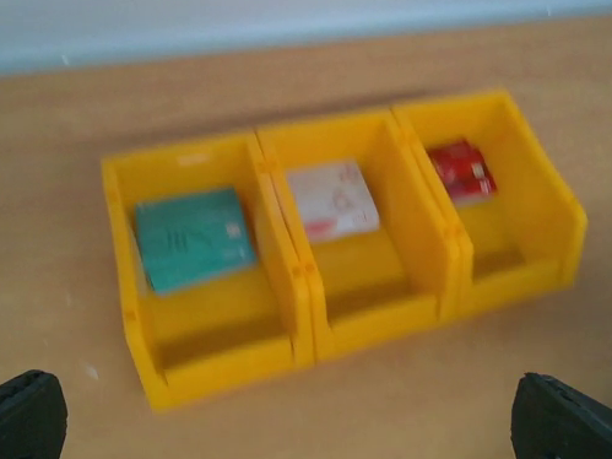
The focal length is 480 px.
How far off is the surface at column 385, row 108 from whoever took this picture, in meters? -> 0.412 m
What is the depth value of the surface at column 433, row 425, in meters? -> 0.379 m
Give the depth of the surface at column 313, row 140 relative to the camera. I need it in meters. -> 0.407 m
Estimate the distance between the camera and the surface at column 23, row 103. I need it in meters. -> 0.446 m
Need depth of the surface at column 191, row 442 from the camera. I need it in meters. -> 0.344 m
How far back from the lens is the surface at column 364, row 53, in meters? -> 0.548 m
Camera distance of the surface at column 310, row 344, in meters? -> 0.346 m
Calculate the distance from the surface at column 313, row 140 to the surface at column 433, row 425. I need it in meters. -> 0.248 m
